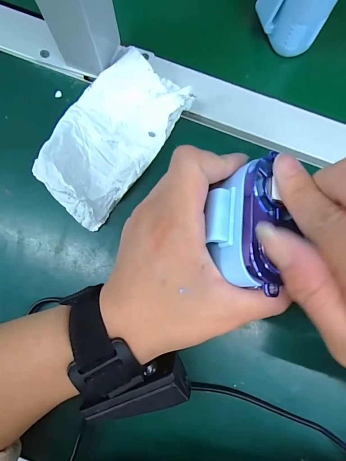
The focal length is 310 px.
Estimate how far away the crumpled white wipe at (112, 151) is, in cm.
25.0
